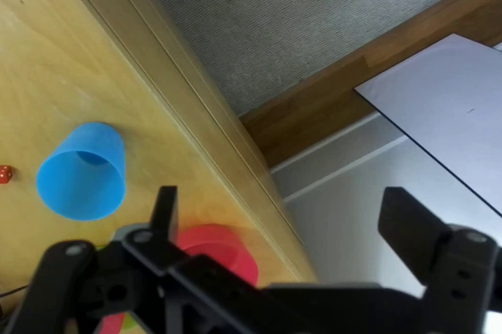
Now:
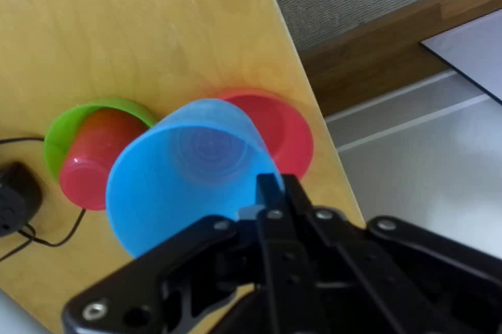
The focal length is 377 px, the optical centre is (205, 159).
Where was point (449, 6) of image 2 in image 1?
[373, 57]
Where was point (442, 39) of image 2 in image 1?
[371, 84]
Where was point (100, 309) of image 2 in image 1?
on the gripper
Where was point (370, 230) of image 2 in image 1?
on the gripper
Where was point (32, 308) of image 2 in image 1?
out of view
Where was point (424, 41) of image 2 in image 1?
[357, 87]
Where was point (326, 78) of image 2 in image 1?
[279, 128]
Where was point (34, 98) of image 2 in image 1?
[37, 255]
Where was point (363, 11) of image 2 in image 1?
[300, 70]
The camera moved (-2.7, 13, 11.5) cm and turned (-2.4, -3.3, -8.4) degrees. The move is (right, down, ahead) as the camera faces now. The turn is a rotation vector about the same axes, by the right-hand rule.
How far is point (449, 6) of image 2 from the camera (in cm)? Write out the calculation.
Same point in image 1: (373, 57)
Lens distortion: small
Without the rotation = (373, 57) rotated by (2.4, 3.3, 8.4) degrees = (417, 65)
Shift in y = 65 - 6 = 59 px
Pixels from centre = 65 - 159 = -94 px
Depth = (focal length · move down - pixels from centre · move ahead) / shift = (377 · 13 - (-94) · 11.5) / 59 = (4901 - (-1081)) / 59 = 5982 / 59 = 101.4 cm
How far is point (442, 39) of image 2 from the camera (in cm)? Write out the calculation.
Same point in image 1: (371, 84)
Lens distortion: small
Without the rotation = (371, 84) rotated by (2.4, 3.3, 8.4) degrees = (410, 93)
Shift in y = 93 - 39 = 54 px
Pixels from centre = 93 - 159 = -66 px
Depth = (focal length · move down - pixels from centre · move ahead) / shift = (377 · 13 - (-66) · 11.5) / 54 = (4901 - (-759)) / 54 = 5660 / 54 = 104.8 cm
